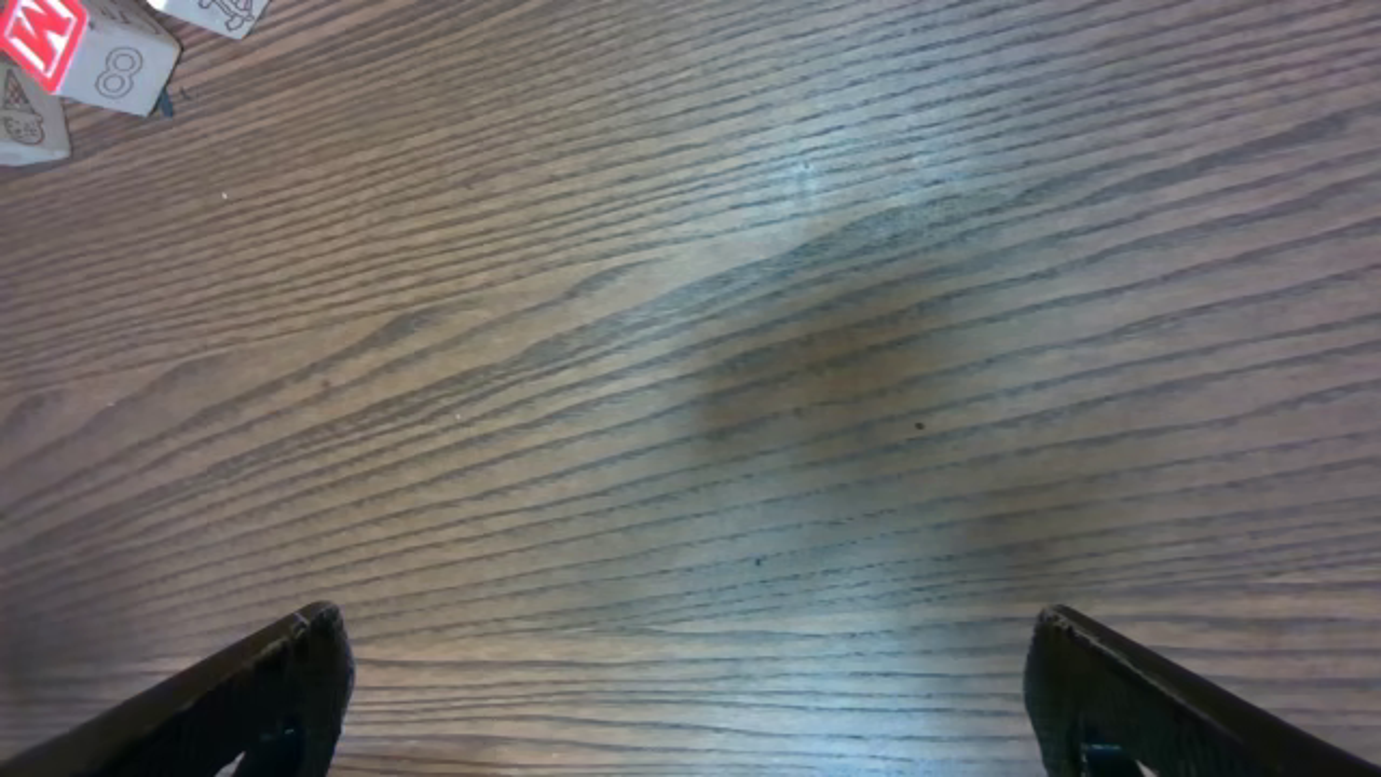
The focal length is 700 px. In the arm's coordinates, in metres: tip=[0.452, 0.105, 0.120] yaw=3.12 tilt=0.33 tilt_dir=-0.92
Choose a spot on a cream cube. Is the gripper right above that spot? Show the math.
Cream cube: at (46, 128)
Going straight down, the gripper lands at: (771, 432)
Error right in the picture ~ -0.270 m
Error up in the picture ~ 0.098 m
Picture right, in the arm's axes = (cos(yaw), sin(yaw)) = (cos(3.12), sin(3.12)) = (-1.000, 0.022)
Picture up, in the arm's axes = (-sin(yaw), cos(yaw)) = (-0.022, -1.000)
Move = error right * picture right + error up * picture up = -0.270 * (-1.000, 0.022) + 0.098 * (-0.022, -1.000) = (0.268, -0.104) m
Goal = tip + move = (0.452, 0.105) + (0.268, -0.104) = (0.720, 0.001) m
Length of the move = sqrt(0.268**2 + (-0.104)**2) = 0.287 m
Lined up (within 0.02 m)? 0.287 >= 0.02, so no
